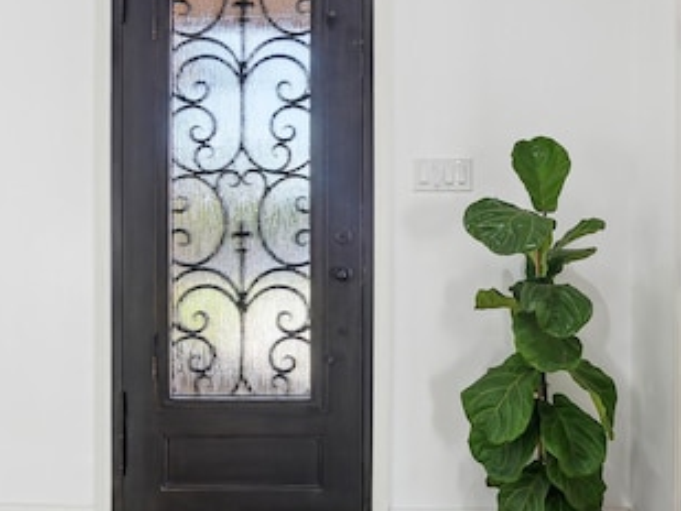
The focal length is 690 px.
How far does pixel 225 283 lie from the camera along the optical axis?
2.48 meters

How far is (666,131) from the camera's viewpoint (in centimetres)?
216

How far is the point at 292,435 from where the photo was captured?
252 cm

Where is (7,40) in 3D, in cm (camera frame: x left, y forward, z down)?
(118, 237, -76)

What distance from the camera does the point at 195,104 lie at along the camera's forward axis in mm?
2410

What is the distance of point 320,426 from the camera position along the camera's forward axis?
2517 mm

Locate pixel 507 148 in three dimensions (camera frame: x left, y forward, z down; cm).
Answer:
(-58, 240, -38)

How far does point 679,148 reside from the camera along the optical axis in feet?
6.80

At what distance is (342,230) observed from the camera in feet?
8.02

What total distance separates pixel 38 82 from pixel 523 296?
179cm

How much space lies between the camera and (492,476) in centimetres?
208

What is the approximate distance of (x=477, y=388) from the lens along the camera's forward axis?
2051 mm

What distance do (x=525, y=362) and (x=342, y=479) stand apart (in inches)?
34.3

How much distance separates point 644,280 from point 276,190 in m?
1.29

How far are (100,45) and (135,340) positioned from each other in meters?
1.05

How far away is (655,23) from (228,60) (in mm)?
1435

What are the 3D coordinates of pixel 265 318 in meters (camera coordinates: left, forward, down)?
(0.27, 2.49, 0.22)

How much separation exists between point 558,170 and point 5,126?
73.7 inches
